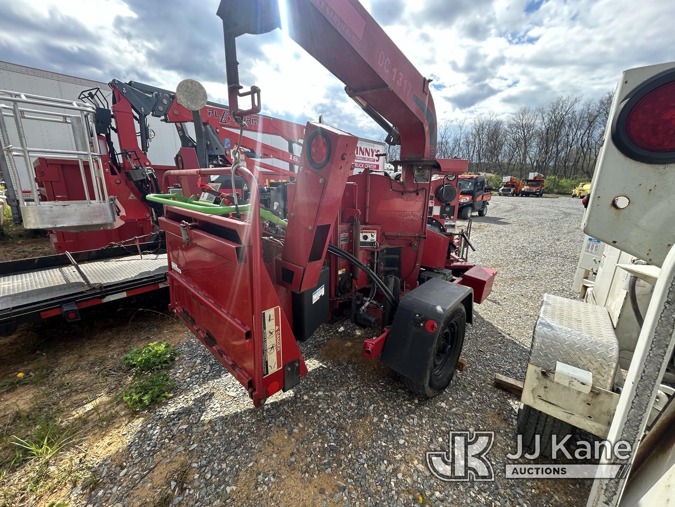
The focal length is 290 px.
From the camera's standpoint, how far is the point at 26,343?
360 centimetres

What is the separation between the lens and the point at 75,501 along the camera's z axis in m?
1.89

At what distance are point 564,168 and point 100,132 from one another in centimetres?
6026

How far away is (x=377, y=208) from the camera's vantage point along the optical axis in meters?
3.49

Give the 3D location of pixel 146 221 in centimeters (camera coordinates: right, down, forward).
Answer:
(-444, -74, 664)

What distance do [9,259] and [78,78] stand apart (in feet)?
31.4

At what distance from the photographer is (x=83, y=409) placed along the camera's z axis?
8.60 ft

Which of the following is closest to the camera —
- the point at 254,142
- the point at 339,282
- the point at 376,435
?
the point at 376,435

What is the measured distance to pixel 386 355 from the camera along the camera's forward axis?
2.69m

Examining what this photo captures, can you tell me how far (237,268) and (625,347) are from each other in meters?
3.10

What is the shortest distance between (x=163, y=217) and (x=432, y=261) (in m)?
3.29

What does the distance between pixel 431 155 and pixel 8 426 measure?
482cm

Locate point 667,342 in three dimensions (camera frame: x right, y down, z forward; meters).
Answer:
(1.08, 0.29, 0.93)

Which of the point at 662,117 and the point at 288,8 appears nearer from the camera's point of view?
the point at 662,117

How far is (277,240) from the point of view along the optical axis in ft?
8.21

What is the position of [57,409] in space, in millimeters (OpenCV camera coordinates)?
(-2552, 1420, 2604)

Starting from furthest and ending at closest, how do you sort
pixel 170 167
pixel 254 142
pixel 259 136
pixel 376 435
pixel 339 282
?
1. pixel 259 136
2. pixel 170 167
3. pixel 254 142
4. pixel 339 282
5. pixel 376 435

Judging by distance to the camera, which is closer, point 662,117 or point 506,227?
point 662,117

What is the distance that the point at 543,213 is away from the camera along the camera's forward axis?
727 inches

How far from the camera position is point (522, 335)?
13.5ft

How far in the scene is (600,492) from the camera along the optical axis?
1.16 metres

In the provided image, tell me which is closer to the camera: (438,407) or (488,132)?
(438,407)

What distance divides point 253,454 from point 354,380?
1.19 metres
